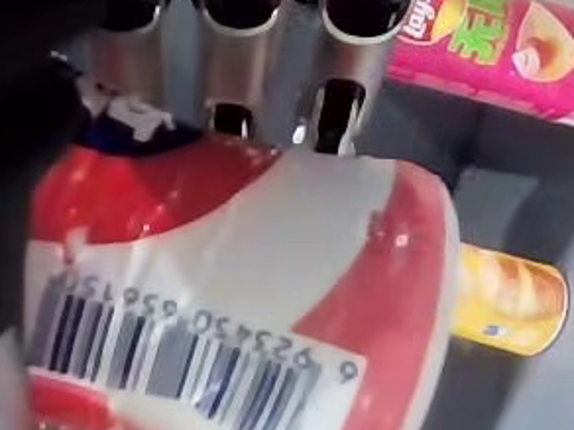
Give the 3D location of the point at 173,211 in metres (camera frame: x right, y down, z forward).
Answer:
(-0.018, -0.001, 0.096)

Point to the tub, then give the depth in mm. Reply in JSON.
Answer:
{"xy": [262, 342], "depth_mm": 91}

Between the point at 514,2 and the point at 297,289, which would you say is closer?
the point at 297,289

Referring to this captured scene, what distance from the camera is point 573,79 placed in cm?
40.7

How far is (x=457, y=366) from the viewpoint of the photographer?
0.547 metres

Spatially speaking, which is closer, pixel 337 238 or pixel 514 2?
pixel 337 238

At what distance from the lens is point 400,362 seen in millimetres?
92

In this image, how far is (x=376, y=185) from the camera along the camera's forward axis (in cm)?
10.3

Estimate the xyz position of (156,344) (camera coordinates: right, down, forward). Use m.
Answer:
(-0.020, 0.020, 0.091)

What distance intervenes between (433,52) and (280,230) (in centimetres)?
31.6

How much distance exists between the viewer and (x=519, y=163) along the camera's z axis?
0.555 metres

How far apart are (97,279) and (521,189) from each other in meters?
0.497

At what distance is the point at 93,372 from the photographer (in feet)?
0.298

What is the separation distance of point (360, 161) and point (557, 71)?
0.338 metres

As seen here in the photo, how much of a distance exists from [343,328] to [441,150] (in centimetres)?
58.1

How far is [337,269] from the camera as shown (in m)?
0.095

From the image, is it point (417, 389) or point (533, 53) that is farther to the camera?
point (533, 53)

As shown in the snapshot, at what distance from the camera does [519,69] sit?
400 mm
